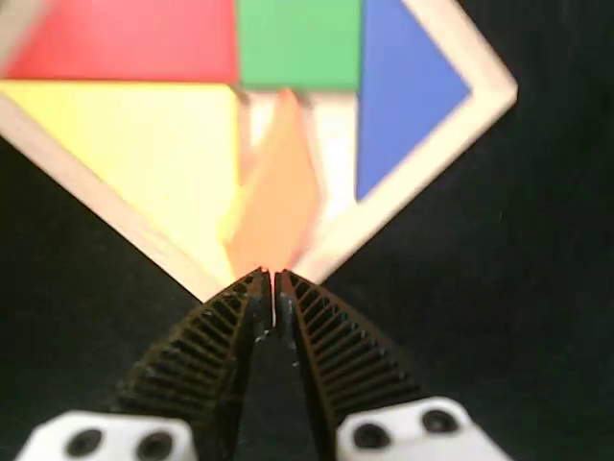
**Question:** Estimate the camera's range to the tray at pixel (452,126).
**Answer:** 14.6 centimetres

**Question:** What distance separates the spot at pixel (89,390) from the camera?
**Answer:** 16.6 centimetres

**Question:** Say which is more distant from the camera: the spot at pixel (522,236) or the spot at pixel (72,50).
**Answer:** the spot at pixel (522,236)

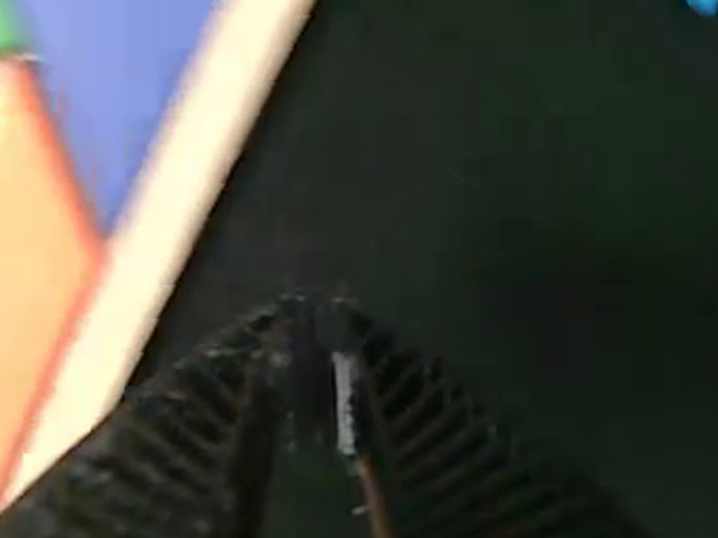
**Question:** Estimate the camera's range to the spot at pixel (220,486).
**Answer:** 9.7 centimetres

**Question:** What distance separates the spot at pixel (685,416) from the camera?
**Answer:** 17.9 centimetres

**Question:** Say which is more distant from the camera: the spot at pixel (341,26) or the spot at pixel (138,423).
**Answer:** the spot at pixel (341,26)

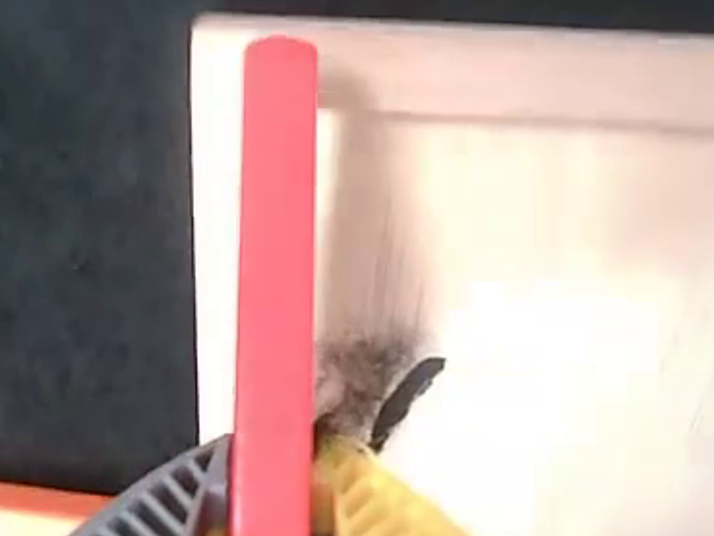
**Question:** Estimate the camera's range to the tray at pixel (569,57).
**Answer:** 12.2 centimetres

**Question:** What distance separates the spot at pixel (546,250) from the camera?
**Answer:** 13.8 centimetres

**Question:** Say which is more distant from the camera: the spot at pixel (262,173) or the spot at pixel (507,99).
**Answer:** the spot at pixel (507,99)

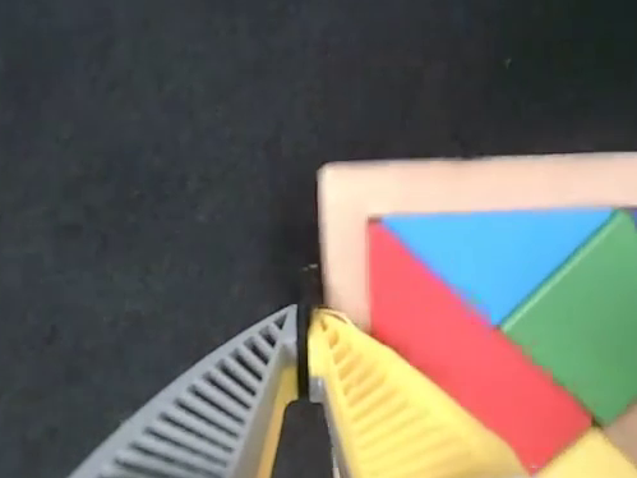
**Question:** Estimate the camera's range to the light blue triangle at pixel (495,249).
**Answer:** 12.1 centimetres

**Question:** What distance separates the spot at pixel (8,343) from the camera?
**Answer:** 12.7 centimetres

